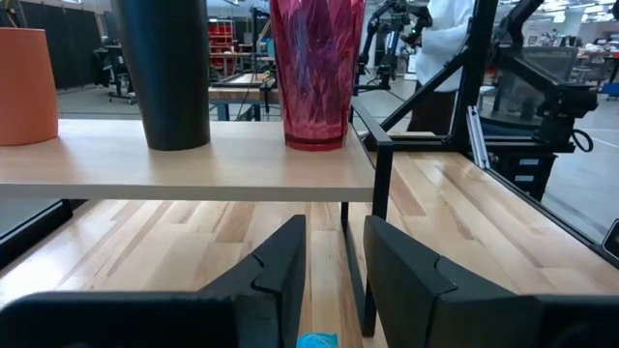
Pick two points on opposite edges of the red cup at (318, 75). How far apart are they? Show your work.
Actual span ≈ 6.8 cm
Opposite edges: (278, 75), (353, 75)
Span in the image = 353 - 278 = 75 px
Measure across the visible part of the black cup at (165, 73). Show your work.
Actual span ≈ 6.4 cm
Opposite edges: (130, 76), (208, 71)
Span in the image = √((208 - 130)² + (76 - 71)²) = 78 px
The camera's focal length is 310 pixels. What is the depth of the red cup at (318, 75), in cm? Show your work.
Distance from the camera = focal length · actual span / span in the image = 310 · 6.8 / 75 = 28.1 cm
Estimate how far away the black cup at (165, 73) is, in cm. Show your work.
Distance from the camera = focal length · actual span / span in the image = 310 · 6.4 / 78 = 25.4 cm
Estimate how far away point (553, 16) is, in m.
3.009
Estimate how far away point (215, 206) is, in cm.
49.7
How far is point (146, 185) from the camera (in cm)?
22.1
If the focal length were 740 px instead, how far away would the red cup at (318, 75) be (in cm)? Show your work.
Distance from the camera = focal length · actual span / span in the image = 740 · 6.8 / 75 = 67.1 cm
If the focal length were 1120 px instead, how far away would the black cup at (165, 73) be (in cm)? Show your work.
Distance from the camera = focal length · actual span / span in the image = 1120 · 6.4 / 78 = 91.9 cm
